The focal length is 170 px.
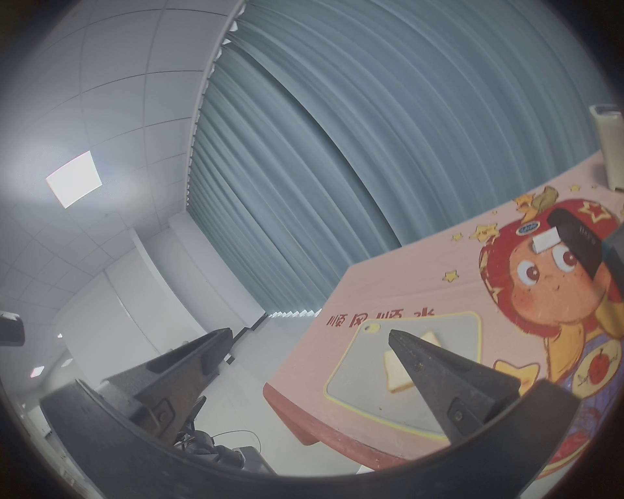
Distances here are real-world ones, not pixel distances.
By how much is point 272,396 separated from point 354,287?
40.7 cm

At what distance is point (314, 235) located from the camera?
1463 mm

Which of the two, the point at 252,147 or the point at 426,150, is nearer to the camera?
the point at 426,150

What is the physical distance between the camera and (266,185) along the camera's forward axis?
1.452 m

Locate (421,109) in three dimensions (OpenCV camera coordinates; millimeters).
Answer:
(543, -694, 595)

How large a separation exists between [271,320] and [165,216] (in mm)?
2875

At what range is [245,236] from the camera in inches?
83.28

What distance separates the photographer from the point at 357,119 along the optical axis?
784 mm

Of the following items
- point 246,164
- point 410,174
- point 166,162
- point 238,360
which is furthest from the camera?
point 238,360

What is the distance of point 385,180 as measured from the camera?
91.2 cm

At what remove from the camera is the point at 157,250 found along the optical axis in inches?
104.99

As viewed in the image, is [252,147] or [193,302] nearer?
[252,147]

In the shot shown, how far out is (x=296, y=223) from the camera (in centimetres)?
151.9

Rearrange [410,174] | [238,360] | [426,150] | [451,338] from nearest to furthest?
[451,338]
[426,150]
[410,174]
[238,360]

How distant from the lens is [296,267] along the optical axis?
1.851 metres

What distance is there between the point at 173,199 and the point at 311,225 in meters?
2.723

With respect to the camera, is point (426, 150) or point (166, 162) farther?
point (166, 162)

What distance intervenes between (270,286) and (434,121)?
2547 mm

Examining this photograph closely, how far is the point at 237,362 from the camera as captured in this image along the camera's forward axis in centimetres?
243.3

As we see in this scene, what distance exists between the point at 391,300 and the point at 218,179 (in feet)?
7.108

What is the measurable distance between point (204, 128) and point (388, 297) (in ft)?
7.582

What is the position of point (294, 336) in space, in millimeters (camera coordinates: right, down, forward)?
(-235, 1173, 2118)

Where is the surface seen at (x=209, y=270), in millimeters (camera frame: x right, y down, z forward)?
(-2014, 413, 2987)
